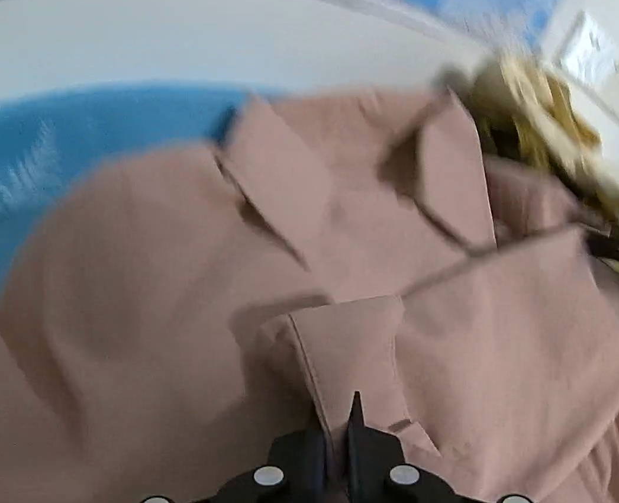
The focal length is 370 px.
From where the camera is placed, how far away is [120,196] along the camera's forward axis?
0.533 feet

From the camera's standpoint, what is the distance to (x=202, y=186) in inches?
7.37

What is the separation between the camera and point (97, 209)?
157 mm

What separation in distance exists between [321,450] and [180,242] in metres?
0.12

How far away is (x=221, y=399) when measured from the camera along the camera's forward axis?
127mm

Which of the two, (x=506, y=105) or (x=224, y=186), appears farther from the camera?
(x=506, y=105)

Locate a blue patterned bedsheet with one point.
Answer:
(6, 138)

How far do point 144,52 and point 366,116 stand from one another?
0.610 ft

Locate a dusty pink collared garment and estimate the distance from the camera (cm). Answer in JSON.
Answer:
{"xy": [142, 286], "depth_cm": 14.6}

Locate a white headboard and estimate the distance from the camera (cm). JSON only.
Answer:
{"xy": [154, 26], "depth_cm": 22.3}

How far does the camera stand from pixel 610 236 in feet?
0.82

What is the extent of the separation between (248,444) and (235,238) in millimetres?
100

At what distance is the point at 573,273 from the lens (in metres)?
0.21

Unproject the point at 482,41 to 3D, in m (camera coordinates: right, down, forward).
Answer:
(0.170, -0.227, 0.300)

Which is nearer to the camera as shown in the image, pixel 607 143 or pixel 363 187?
pixel 363 187

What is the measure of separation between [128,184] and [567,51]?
472mm

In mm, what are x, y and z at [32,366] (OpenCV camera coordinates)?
(-122, 43, 119)

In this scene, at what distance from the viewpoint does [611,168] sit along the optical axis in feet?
0.96

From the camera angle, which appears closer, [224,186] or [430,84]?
[224,186]

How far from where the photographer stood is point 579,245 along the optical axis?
0.772ft
